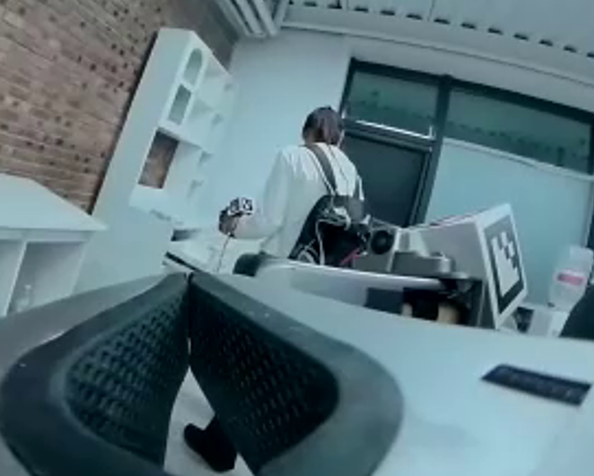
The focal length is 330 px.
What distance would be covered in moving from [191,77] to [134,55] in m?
0.436

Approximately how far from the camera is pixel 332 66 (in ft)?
10.020

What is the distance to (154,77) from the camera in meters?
1.849

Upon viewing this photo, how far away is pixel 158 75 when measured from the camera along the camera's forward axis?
1.847m

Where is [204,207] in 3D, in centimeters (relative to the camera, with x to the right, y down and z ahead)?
(-87.3, -27.1, 317.5)

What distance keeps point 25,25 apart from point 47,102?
44.5 cm

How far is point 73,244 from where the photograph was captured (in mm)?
1266

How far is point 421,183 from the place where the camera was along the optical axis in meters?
3.336

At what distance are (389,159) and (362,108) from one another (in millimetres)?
577

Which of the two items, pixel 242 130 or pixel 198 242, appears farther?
pixel 242 130

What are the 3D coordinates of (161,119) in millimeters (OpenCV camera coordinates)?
(-836, -717, 1873)

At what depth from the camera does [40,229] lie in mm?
955

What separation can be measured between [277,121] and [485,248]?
10.258ft

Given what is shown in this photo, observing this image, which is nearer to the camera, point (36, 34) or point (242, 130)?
point (36, 34)

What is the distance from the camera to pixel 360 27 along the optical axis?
2.893m

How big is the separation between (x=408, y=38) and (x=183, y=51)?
2.225m

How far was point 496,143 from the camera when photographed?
3.290 metres

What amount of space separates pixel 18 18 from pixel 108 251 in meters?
1.463

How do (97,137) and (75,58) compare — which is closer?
(75,58)

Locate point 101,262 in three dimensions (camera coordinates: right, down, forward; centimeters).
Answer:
(-118.3, 21.9, 190.9)

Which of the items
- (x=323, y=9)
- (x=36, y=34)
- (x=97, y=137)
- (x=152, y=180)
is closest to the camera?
(x=36, y=34)

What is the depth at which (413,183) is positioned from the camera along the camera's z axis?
3.347 m

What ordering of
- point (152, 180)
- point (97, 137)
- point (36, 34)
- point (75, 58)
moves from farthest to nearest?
point (152, 180)
point (97, 137)
point (75, 58)
point (36, 34)
